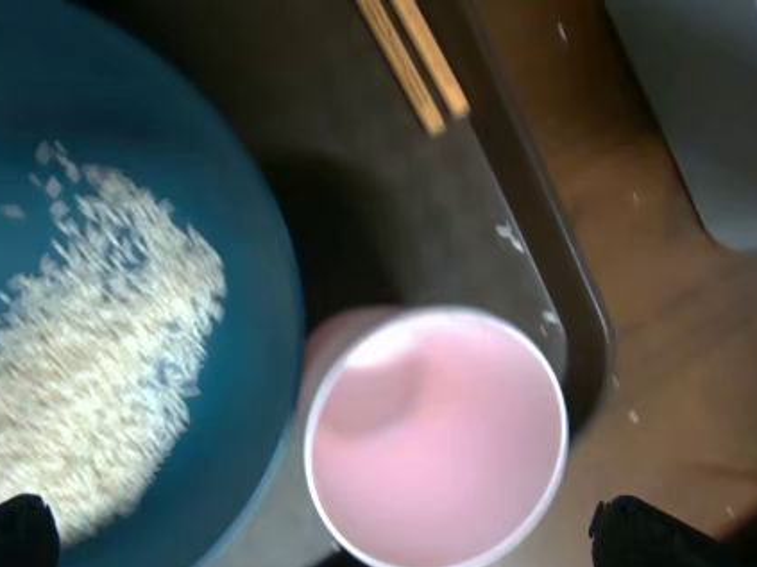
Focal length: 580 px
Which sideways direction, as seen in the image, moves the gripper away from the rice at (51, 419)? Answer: right
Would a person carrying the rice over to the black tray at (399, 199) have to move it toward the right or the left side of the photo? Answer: right
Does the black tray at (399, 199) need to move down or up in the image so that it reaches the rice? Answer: down
